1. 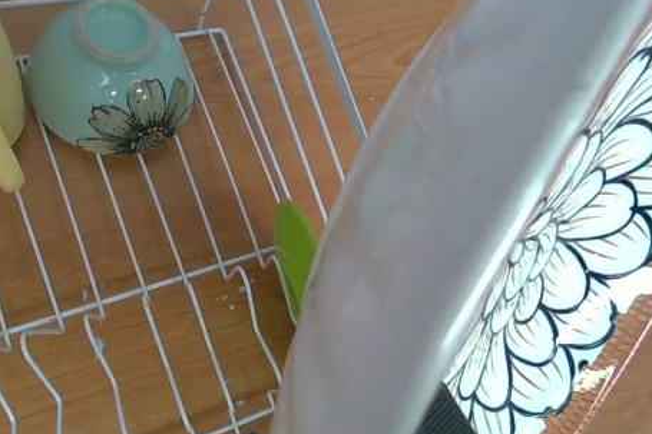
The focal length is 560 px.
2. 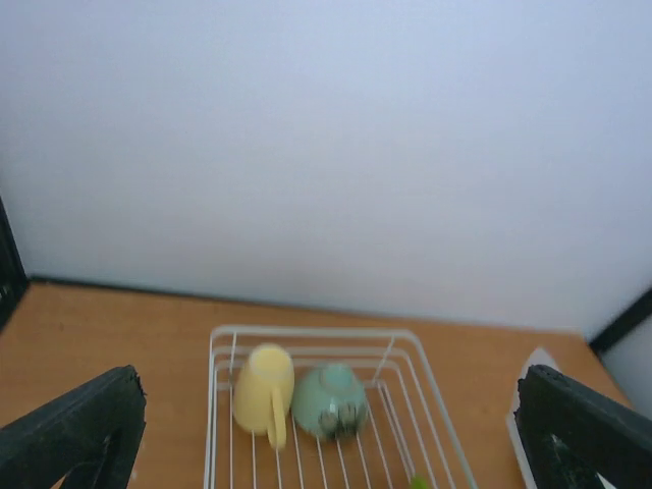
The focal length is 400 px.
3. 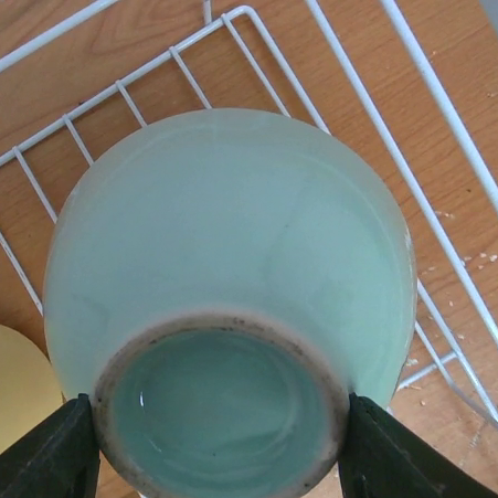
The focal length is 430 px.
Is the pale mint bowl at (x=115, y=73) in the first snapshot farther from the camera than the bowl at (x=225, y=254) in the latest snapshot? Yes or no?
Yes.

